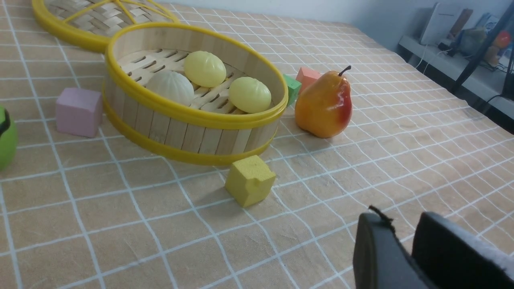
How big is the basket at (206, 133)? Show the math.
Real size: about 19.1 cm
Opposite edges: (107, 70), (278, 119)
Size in the image = sqrt((278 - 107)^2 + (119 - 70)^2) = 178 px
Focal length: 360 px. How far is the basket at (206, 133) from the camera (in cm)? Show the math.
Distance = focal length * real size / size in the image = 360 * 19.1 / 178 = 38.6 cm
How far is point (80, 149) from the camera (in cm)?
35.4
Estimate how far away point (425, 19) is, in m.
1.50
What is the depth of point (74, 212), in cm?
30.0
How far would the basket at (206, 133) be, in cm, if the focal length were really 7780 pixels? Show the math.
Distance = focal length * real size / size in the image = 7780 * 19.1 / 178 = 834.8 cm
